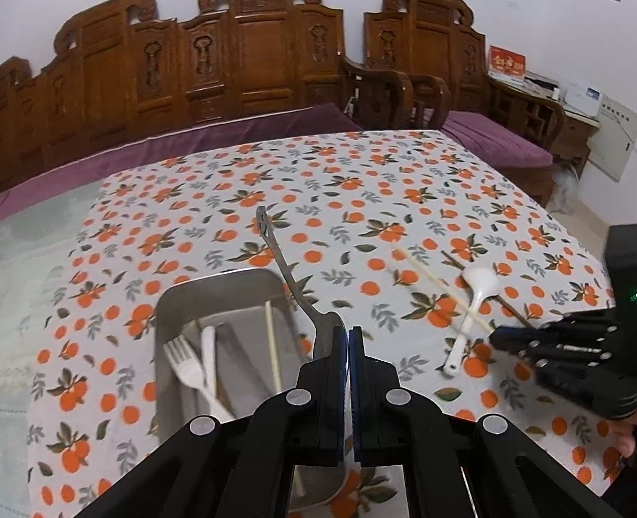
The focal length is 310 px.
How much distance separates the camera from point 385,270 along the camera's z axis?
0.361m

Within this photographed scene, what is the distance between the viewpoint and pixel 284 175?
1.745ft

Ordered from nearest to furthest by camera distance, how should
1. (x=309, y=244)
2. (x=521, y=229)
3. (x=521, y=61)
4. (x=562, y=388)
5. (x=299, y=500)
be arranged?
(x=562, y=388), (x=299, y=500), (x=309, y=244), (x=521, y=229), (x=521, y=61)

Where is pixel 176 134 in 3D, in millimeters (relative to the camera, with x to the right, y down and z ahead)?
(-557, -474, 1035)

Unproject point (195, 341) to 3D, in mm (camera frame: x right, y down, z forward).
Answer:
(-125, 82, 286)

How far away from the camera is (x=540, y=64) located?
49.06 inches

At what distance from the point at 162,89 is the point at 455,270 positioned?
1.262 meters

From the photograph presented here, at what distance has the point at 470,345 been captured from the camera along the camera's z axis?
28.1 cm

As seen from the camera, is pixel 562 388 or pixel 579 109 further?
pixel 579 109

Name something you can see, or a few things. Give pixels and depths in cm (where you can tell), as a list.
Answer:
- metal spoon [327,330]
- tray [167,303]: 26.6 cm
- white fork [182,362]: 24.9 cm

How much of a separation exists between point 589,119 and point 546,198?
24.39 inches

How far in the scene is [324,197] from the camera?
1.567 feet

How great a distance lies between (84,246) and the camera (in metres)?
0.398

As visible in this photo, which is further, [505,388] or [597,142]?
[597,142]

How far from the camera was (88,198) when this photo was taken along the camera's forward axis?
507 mm

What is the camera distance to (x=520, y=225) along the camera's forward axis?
0.433 metres

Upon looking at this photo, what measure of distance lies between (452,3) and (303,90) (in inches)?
36.33

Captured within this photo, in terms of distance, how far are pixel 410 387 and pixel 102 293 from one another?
0.378 metres
